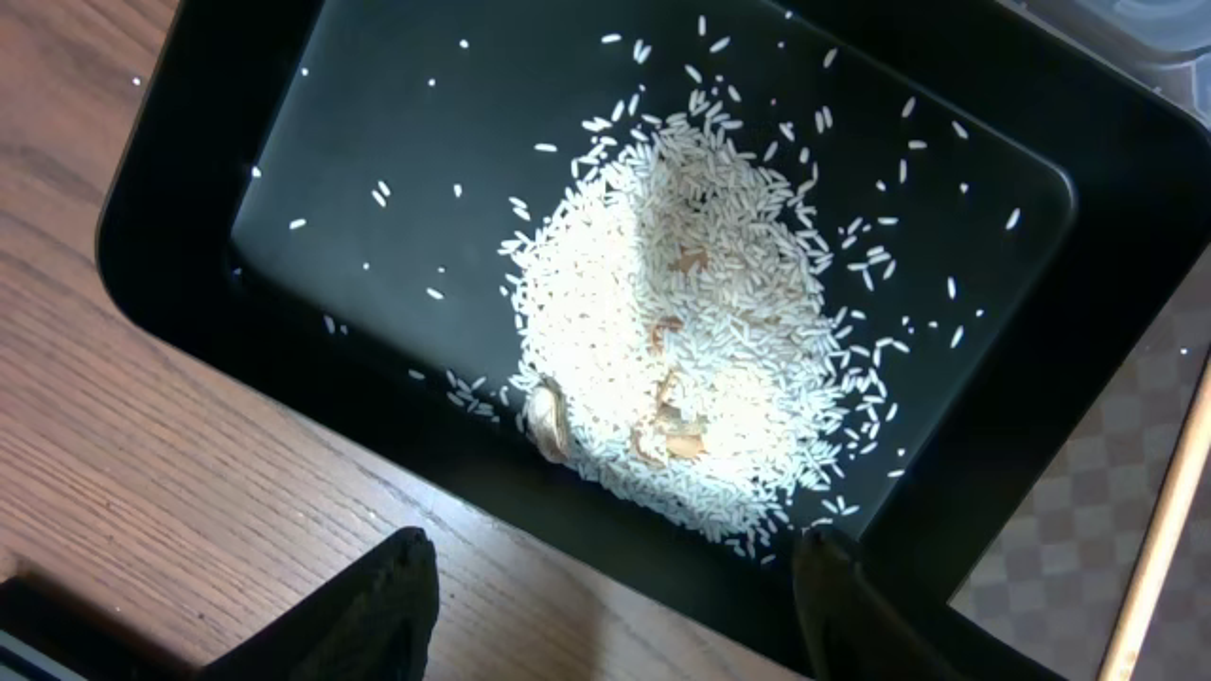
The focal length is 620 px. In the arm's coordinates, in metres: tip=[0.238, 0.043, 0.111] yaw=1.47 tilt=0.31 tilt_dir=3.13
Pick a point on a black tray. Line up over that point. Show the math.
Black tray: at (1087, 148)
Where the gripper would land: (616, 390)
Error right in the picture ≈ 0.141 m
Error up in the picture ≈ 0.080 m
Picture right, in the arm's axes = (cos(yaw), sin(yaw)) = (cos(1.47), sin(1.47)) = (0.101, 0.995)
Picture up, in the arm's axes = (-sin(yaw), cos(yaw)) = (-0.995, 0.101)
Move = error right × picture right + error up × picture up = 0.141 × (0.101, 0.995) + 0.080 × (-0.995, 0.101) = (-0.065, 0.148) m
Goal = tip + move = (0.238, 0.043) + (-0.065, 0.148) = (0.173, 0.191) m
Length of the move = √((-0.065)² + 0.148²) = 0.162 m
Lined up to begin with (within 0.02 m)? 0.162 ≥ 0.02, so no
